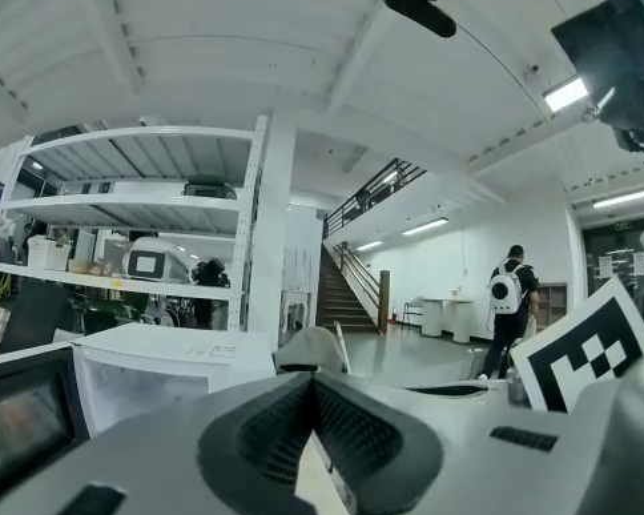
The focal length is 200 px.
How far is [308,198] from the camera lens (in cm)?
758.5

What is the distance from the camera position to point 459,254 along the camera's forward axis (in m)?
3.532

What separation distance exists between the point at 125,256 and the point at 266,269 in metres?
0.853

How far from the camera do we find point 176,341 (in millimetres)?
371

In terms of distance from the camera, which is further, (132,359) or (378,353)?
(378,353)

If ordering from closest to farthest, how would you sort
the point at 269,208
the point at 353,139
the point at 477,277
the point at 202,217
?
1. the point at 202,217
2. the point at 269,208
3. the point at 353,139
4. the point at 477,277

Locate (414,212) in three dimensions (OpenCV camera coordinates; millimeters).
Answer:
(1924, -961, 4013)

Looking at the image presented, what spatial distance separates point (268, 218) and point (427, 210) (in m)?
3.634

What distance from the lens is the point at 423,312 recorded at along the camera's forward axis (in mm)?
3710

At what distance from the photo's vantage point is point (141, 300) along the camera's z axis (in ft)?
5.326

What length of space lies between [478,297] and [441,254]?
1.167m

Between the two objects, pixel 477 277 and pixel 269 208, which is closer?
pixel 269 208

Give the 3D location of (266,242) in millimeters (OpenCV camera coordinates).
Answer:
(-372, -102, 1331)

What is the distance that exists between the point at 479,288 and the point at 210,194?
4.080 meters

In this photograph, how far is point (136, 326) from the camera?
1.366 feet

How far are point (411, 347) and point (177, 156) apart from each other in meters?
3.457

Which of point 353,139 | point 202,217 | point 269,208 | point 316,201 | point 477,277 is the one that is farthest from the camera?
point 316,201

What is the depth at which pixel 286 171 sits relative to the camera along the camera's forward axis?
1.459 meters

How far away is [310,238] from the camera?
3769 millimetres

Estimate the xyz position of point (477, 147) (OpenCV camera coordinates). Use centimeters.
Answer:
(190.3, -139.0, 201.9)

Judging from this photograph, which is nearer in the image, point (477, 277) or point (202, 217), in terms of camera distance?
point (202, 217)

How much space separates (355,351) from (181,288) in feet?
7.370

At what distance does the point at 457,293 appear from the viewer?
343.8cm
